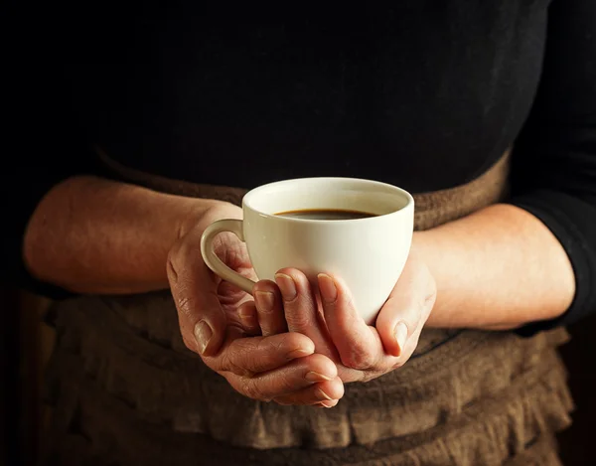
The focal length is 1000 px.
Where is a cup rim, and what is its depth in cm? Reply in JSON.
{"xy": [326, 179], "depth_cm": 58.5}
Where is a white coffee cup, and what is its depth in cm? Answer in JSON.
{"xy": [324, 239], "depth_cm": 52.1}
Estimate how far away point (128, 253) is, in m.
0.731
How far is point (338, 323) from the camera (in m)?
0.538
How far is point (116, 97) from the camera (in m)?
0.743
